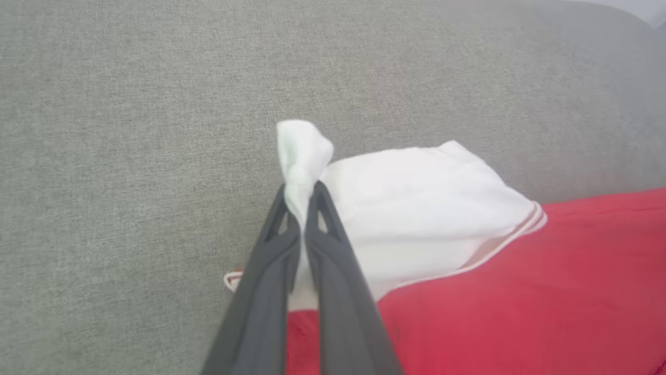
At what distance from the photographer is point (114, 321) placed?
16.9 cm

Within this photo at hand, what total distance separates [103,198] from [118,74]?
0.302 feet

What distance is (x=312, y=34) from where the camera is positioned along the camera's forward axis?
284 millimetres

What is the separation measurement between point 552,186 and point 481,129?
0.258ft

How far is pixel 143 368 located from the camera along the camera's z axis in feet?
0.546

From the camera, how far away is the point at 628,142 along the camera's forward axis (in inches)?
14.02

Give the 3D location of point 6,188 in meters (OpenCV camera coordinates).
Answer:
(-0.185, 0.001, 0.172)

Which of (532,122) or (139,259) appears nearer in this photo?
(139,259)

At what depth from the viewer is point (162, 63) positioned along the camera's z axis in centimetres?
23.0

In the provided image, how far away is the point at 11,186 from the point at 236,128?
134mm

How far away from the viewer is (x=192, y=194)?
0.662ft

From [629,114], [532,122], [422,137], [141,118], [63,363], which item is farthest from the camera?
[629,114]

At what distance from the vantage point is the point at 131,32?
0.234 m

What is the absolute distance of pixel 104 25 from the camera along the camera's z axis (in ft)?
0.757

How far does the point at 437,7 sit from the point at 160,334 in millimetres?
389

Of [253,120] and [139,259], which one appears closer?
[139,259]

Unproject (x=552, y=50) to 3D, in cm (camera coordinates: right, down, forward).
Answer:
(25.3, -15.8, 38.0)

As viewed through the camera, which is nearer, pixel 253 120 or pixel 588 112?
pixel 253 120

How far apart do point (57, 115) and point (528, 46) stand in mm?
446

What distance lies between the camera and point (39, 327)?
0.517ft

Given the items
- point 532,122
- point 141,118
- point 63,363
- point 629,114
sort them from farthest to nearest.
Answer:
point 629,114
point 532,122
point 141,118
point 63,363

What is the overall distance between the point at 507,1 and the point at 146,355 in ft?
1.656

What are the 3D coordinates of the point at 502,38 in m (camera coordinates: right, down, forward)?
(0.187, -0.164, 0.362)
